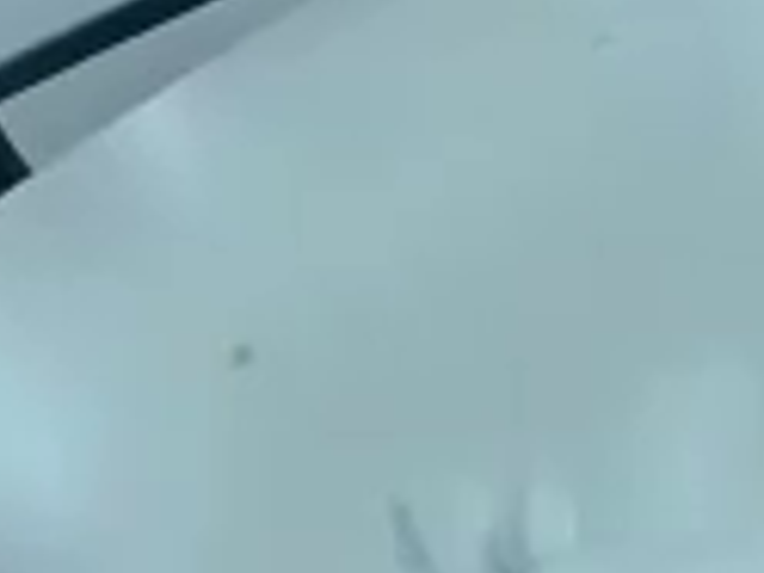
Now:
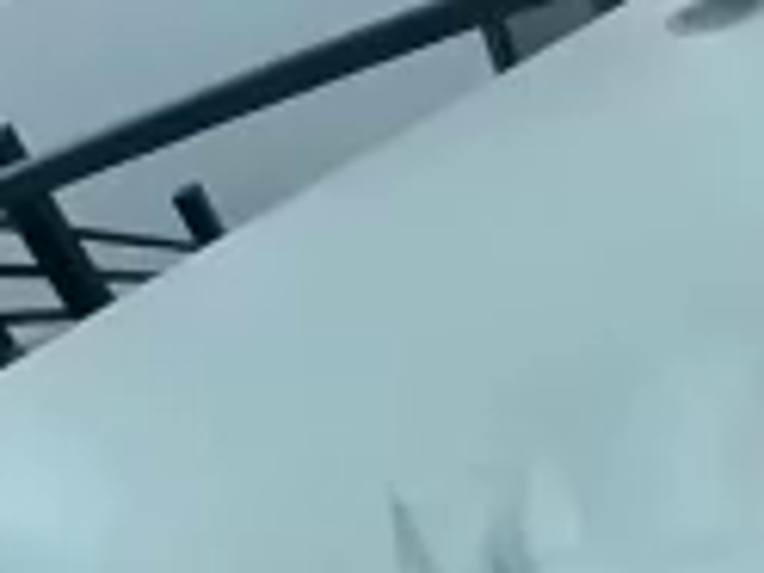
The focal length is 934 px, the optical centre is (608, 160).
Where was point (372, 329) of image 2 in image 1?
[195, 195]
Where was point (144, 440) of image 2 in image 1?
[1, 305]
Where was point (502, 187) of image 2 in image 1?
[327, 67]
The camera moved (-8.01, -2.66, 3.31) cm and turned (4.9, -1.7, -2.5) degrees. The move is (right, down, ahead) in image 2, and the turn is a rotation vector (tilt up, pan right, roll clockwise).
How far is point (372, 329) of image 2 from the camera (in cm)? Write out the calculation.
In image 1: (195, 195)
Lens distortion: too large to triangulate
Estimated depth ≈ 37.5 cm
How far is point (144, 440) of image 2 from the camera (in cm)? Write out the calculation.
In image 1: (1, 305)
Lens distortion: too large to triangulate
Estimated depth ≈ 34.9 cm
